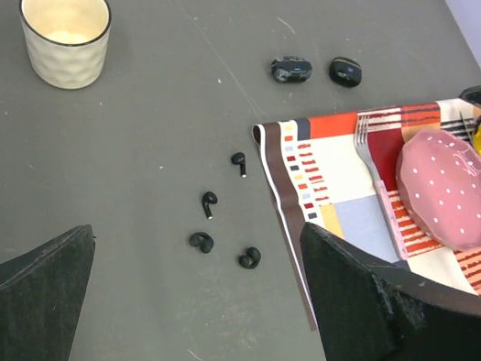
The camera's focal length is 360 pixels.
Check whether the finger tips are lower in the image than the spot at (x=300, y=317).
No.
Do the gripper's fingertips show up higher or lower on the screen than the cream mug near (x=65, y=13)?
The gripper's fingertips are lower in the shot.
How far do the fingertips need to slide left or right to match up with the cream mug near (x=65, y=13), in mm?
147 mm to the left, approximately.
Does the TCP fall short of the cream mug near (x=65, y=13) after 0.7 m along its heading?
no
